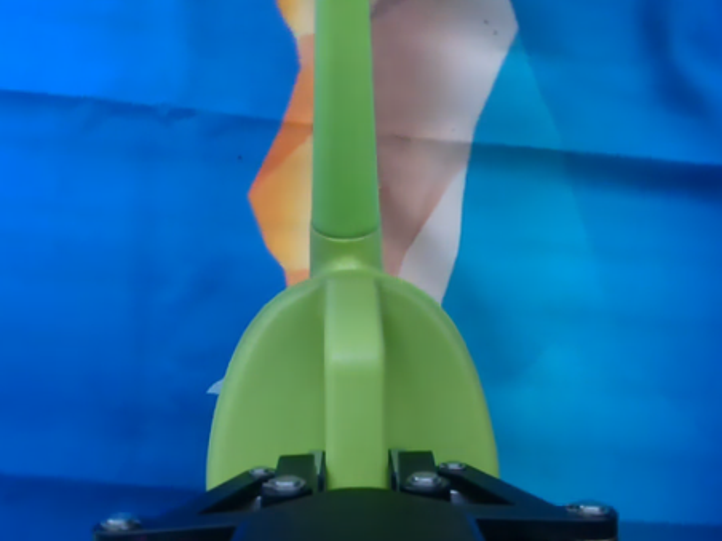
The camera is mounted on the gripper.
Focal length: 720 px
Q1. In three-dimensional space, how far apart are the surface at (246, 260) and the surface at (564, 72) in cm?
A1. 23.0 centimeters.

Q2. In three-dimensional space, how far apart are the surface at (259, 189) and the surface at (267, 243) in cm?
A2. 3.4 centimeters.

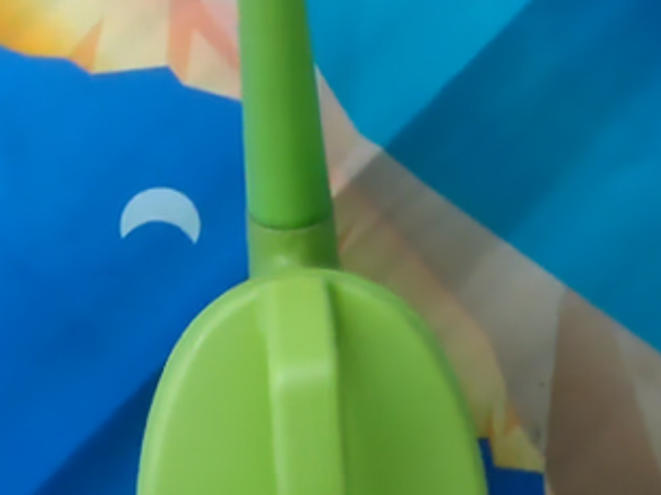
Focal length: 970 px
Q3. In three-dimensional space, how far apart are the surface at (52, 437) and the surface at (468, 489) in cm?
A3. 21.7 centimeters.

Q4. In three-dimensional space, how far apart are the surface at (345, 229) and the surface at (132, 394) in cm?
A4. 12.5 centimeters.

